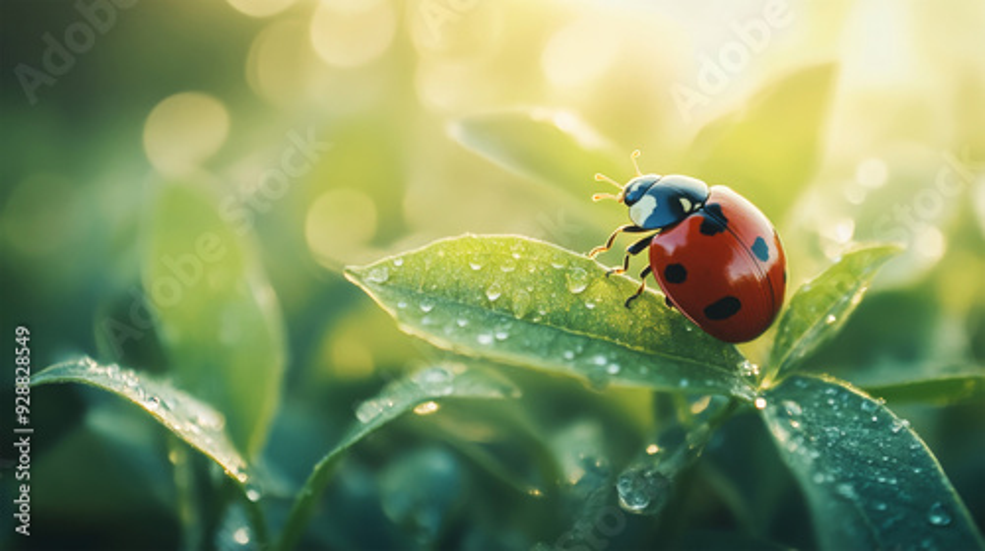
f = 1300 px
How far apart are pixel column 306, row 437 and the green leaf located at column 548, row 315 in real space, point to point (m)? That's roughly 0.015 m.
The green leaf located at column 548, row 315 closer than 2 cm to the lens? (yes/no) no
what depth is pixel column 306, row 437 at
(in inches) Approximately 2.1 in.
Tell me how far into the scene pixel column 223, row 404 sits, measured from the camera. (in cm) It's roughly 5.0 cm from the lens.
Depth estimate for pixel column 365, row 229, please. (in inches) Maybe 2.4 in.
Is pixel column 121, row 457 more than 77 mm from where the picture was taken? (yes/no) no
